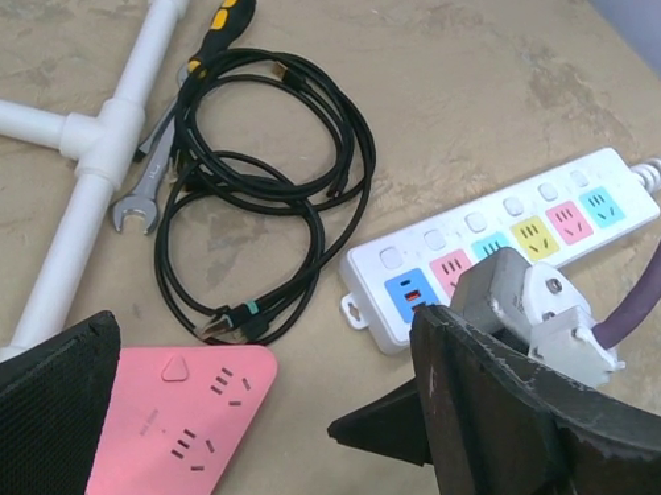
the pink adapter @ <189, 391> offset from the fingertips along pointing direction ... 0.067 metres
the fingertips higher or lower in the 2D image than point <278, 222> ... lower
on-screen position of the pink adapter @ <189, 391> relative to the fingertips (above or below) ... below
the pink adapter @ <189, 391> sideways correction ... 0.059 metres to the left
